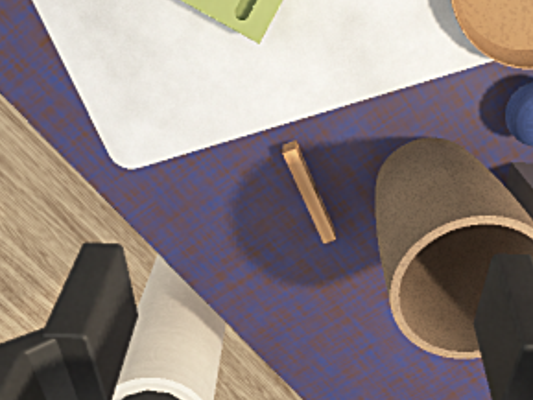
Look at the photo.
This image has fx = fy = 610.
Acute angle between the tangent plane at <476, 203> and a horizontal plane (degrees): 89°
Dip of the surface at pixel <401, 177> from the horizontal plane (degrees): 86°
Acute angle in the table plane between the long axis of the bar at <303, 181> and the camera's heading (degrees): 28°
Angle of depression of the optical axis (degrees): 63°
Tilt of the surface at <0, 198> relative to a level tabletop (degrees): 0°
